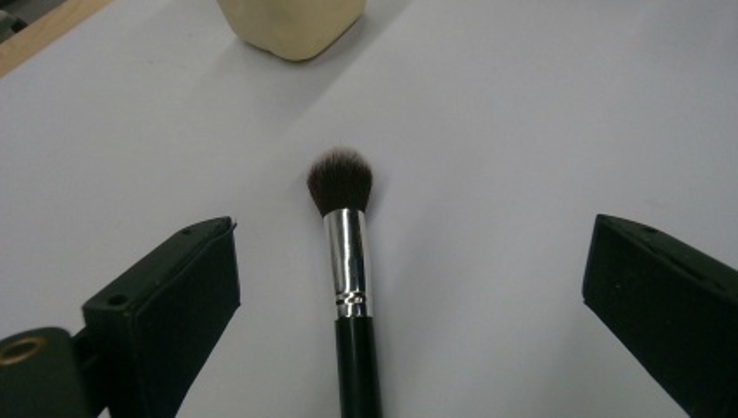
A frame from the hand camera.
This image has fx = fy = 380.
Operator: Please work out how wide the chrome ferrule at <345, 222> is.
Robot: 17 mm
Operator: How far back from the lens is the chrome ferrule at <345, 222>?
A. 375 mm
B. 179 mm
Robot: B
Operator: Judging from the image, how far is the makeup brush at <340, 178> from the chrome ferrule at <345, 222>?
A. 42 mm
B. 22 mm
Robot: B
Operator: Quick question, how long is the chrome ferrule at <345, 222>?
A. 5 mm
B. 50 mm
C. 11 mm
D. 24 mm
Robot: B
